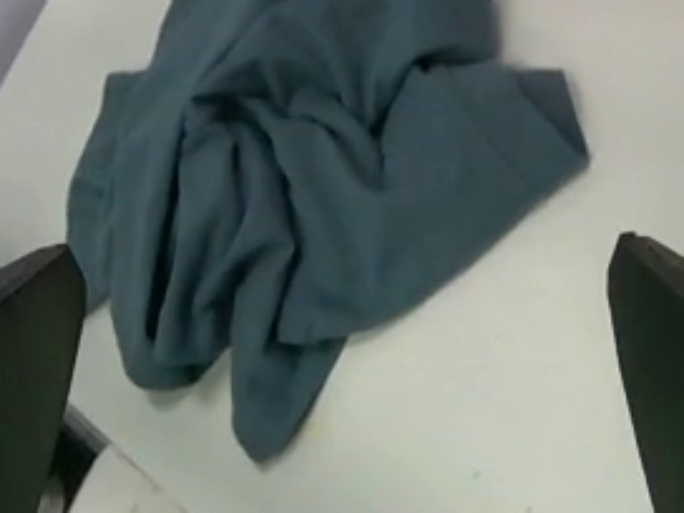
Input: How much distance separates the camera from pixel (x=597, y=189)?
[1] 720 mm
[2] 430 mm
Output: [2] 430 mm
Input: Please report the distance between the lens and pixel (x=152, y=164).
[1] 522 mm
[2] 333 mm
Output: [1] 522 mm
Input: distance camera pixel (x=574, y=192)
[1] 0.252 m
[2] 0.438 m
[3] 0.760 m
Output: [2] 0.438 m
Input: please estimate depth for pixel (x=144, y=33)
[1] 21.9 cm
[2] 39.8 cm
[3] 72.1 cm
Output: [3] 72.1 cm
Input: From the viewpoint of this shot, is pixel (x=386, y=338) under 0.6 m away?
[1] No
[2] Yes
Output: [2] Yes
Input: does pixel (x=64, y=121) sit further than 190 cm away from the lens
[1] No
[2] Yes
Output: [1] No
